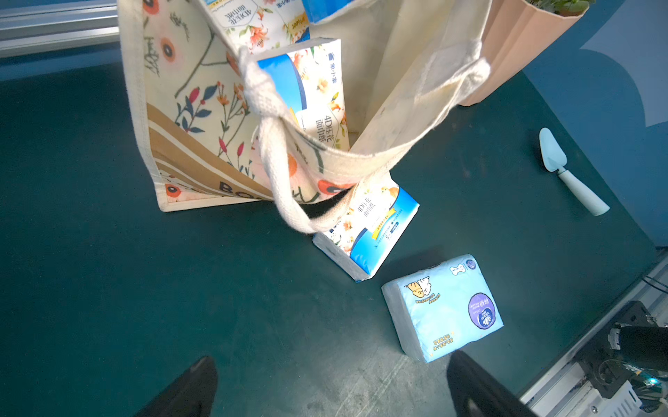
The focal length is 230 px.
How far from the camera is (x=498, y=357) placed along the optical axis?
1.202ft

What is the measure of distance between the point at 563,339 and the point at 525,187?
26.5 cm

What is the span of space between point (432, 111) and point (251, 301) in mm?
292

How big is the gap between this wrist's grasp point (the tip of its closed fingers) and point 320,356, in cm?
25.0

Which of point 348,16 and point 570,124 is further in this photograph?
point 570,124

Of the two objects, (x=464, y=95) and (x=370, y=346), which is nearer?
(x=464, y=95)

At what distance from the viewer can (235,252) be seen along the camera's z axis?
1.072 feet

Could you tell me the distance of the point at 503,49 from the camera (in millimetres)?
383

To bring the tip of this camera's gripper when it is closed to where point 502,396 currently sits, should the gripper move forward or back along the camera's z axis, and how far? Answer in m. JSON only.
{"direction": "back", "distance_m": 0.027}

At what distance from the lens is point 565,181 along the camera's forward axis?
50.4 centimetres

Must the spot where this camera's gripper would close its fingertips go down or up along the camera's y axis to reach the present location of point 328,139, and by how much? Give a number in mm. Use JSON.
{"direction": "up", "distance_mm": 127}

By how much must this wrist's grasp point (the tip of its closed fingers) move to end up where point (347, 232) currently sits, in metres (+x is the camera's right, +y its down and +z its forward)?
(0.021, -0.034, 0.199)

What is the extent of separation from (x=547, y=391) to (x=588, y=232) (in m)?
0.319

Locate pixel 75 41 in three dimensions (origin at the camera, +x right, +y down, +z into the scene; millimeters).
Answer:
(-383, -252, 352)

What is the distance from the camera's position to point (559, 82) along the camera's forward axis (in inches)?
23.06

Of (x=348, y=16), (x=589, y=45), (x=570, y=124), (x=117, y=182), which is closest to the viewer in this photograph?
(x=348, y=16)

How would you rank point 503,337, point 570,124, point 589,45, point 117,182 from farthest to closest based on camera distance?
point 570,124 → point 589,45 → point 503,337 → point 117,182

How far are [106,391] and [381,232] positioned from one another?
1.175 ft

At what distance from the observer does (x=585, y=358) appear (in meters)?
0.389

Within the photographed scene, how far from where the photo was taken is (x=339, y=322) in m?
0.330

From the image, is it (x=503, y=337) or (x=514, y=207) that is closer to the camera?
(x=503, y=337)

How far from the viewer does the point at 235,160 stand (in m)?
0.191

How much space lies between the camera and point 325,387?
30.5 cm

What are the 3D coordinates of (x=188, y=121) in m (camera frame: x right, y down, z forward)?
(-0.105, -0.068, 0.173)

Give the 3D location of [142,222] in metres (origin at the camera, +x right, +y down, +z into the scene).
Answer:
(-0.252, 0.004, 0.313)

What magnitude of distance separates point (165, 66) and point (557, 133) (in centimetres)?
76.0

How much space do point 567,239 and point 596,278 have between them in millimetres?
83
